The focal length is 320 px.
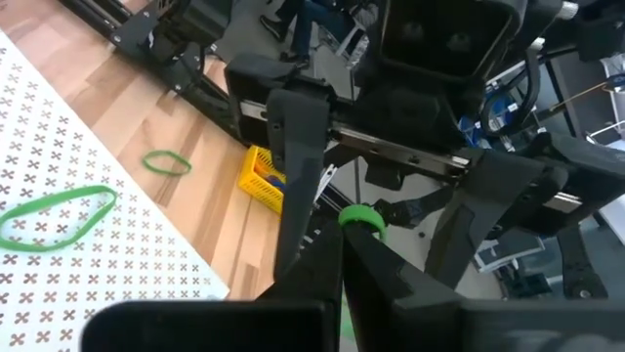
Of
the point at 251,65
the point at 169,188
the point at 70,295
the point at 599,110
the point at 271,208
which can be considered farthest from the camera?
the point at 599,110

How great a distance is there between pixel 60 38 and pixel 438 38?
1.699 feet

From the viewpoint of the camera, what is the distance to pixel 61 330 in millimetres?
191

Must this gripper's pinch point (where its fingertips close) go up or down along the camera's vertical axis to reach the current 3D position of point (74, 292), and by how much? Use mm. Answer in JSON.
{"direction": "down", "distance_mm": 55}

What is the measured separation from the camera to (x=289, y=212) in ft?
0.43

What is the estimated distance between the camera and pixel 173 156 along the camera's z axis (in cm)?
49.0

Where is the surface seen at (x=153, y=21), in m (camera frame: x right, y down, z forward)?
(-0.274, -0.269, 0.534)

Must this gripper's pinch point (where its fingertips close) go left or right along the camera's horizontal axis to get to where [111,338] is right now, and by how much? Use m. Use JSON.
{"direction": "left", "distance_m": 0.033}

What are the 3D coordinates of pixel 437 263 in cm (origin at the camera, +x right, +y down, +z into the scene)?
(4.9, 3.4, 12.7)

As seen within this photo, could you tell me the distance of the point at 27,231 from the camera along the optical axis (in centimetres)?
20.1

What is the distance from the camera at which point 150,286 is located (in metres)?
0.24

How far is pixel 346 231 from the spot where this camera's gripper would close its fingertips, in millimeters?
13

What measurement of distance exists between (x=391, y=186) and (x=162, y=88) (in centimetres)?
48.8

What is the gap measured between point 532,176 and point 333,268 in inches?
4.15

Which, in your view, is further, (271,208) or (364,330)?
(271,208)

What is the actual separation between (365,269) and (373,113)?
0.334ft

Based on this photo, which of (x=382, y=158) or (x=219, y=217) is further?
(x=219, y=217)

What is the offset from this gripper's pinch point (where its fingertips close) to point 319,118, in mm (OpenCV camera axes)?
(-8, -46, 33)

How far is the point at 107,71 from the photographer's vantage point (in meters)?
0.47

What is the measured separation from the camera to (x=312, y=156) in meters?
0.14

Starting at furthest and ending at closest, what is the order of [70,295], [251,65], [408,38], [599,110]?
1. [599,110]
2. [70,295]
3. [251,65]
4. [408,38]

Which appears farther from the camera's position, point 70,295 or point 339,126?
point 70,295

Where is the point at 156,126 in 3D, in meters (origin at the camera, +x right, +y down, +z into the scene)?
(-0.247, -0.082, 0.491)

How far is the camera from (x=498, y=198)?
0.438ft

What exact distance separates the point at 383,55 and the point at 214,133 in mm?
485

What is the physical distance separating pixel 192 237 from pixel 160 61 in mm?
291

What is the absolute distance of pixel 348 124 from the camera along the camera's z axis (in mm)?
163
